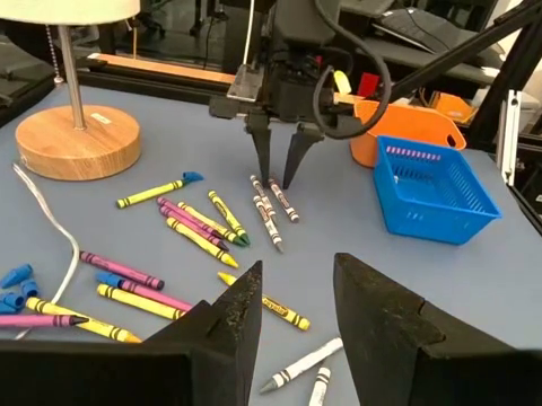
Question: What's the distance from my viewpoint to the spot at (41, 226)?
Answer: around 34.4 centimetres

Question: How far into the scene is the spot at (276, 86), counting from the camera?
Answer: around 38.4 centimetres

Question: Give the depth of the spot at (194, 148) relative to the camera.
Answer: around 50.3 centimetres

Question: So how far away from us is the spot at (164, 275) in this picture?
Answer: around 32.3 centimetres

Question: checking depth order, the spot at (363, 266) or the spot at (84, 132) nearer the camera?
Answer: the spot at (363, 266)

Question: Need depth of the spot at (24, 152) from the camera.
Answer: around 39.5 centimetres

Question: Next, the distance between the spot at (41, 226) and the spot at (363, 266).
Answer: around 35.1 centimetres

